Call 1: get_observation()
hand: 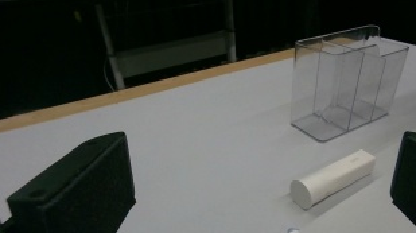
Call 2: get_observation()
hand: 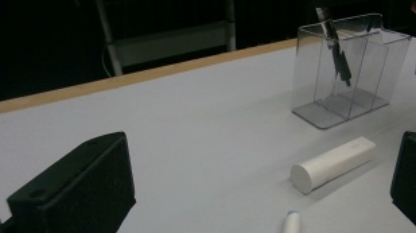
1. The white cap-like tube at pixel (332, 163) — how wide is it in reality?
1.0 inches.
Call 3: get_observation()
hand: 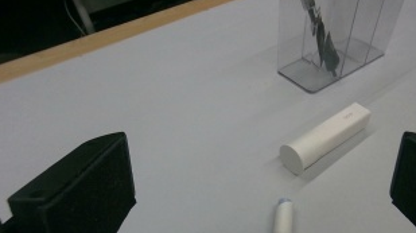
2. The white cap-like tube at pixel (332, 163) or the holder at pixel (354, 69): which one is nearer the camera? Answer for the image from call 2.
The white cap-like tube.
